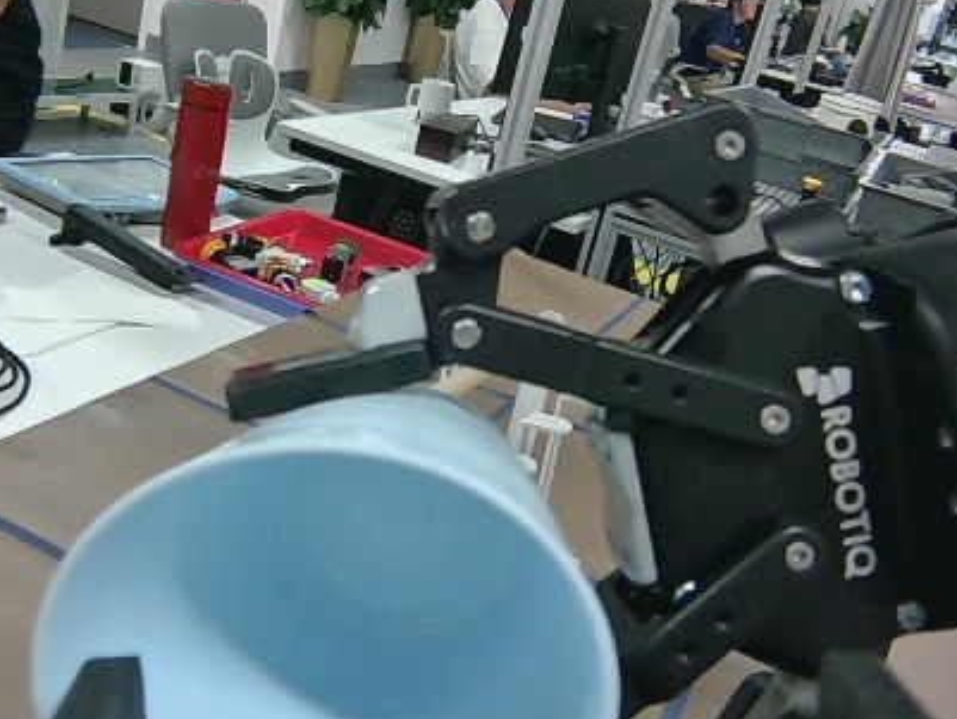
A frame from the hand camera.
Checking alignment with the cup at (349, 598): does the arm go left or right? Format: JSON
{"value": "left"}
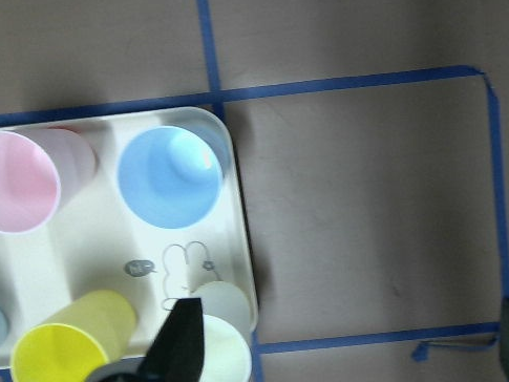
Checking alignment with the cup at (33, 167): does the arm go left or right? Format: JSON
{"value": "left"}
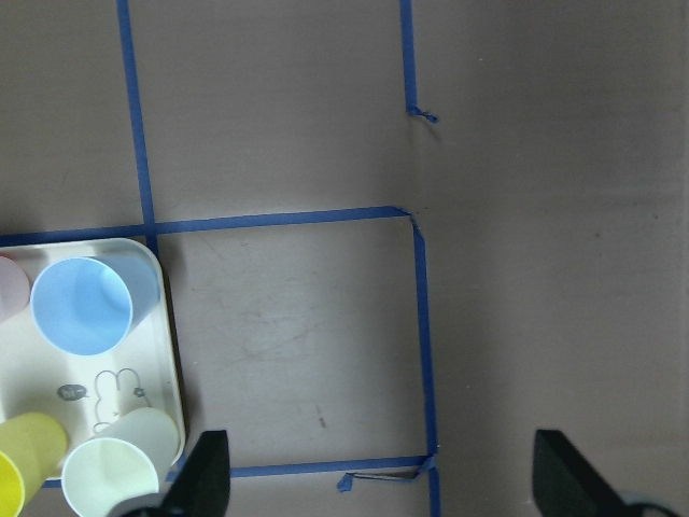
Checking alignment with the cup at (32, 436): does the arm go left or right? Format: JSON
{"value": "left"}
